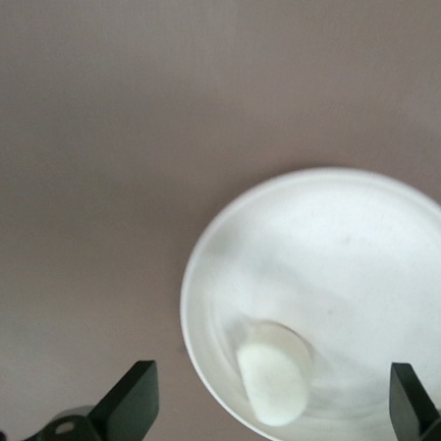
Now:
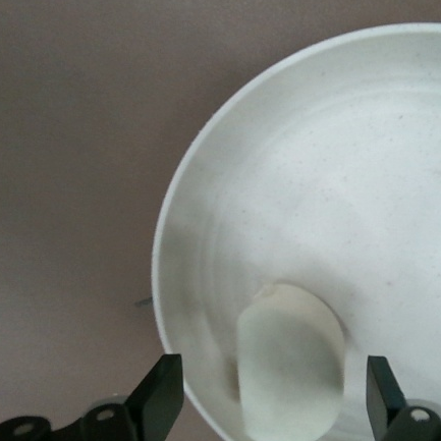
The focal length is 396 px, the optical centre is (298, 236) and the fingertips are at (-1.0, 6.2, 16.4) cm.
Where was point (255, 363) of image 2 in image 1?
[253, 377]
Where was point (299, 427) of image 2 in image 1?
[286, 410]
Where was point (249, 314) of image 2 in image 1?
[246, 348]
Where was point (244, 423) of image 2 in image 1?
[254, 412]
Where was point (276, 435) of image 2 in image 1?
[273, 417]
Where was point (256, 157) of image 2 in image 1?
[232, 250]
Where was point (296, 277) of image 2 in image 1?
[272, 317]
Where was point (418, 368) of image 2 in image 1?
[361, 361]
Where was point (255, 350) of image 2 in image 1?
[252, 370]
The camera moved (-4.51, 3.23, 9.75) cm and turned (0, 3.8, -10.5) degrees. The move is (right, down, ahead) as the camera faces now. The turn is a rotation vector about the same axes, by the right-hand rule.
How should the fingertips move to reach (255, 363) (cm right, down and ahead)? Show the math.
Same point in image 1: (253, 377)
Lens distortion: small
Corrected for the turn = (253, 377) rotated by (0, -3.8, 10.5) degrees = (201, 366)
Disparity in x = 201 − 255 = -54 px
Pixels from centre = 201 − 298 = -97 px
Depth = (focal length × move right − pixels from centre × move ahead) ÷ disparity = (396 × (-4.51) − (-97) × 9.75) ÷ (-54) = (-1785.96 − (-945.75)) ÷ (-54) = -840.21 ÷ (-54) = 15.6 cm
Right of the camera = (x − centre x) × depth ÷ focal length = (255 − 298) × 15.6 ÷ 396 = -1.7 cm
Down from the camera = (y − centre y) × depth ÷ focal length = (363 − 236) × 15.6 ÷ 396 = 5.0 cm
Offset = (right, down, depth) − fingertips = (-1.7, 5.0, 15.6) − (-1.0, 6.2, 16.4) = (-0.7, -1.2, -0.8) cm
If I closed now, would that point be between the fingertips? maybe
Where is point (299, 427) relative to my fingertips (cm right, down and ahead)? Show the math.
Same point in image 1: (286, 410)
Lens distortion: small
Corrected for the turn = (286, 410) rotated by (0, -3.8, 10.5) degrees = (228, 404)
Disparity in x = 228 − 299 = -71 px
Pixels from centre = 228 − 298 = -70 px
Depth = (focal length × move right − pixels from centre × move ahead) ÷ disparity = (396 × (-4.51) − (-70) × 9.75) ÷ (-71) = (-1785.96 − (-682.5)) ÷ (-71) = -1103.46 ÷ (-71) = 15.5 cm
Right of the camera = (x − centre x) × depth ÷ focal length = (299 − 298) × 15.5 ÷ 396 = 0.0 cm
Down from the camera = (y − centre y) × depth ÷ focal length = (427 − 236) × 15.5 ÷ 396 = 7.5 cm
Offset = (right, down, depth) − fingertips = (0.0, 7.5, 15.5) − (-1.0, 6.2, 16.4) = (1.0, 1.3, -0.9) cm
If I closed now, would that point be between the fingertips? maybe
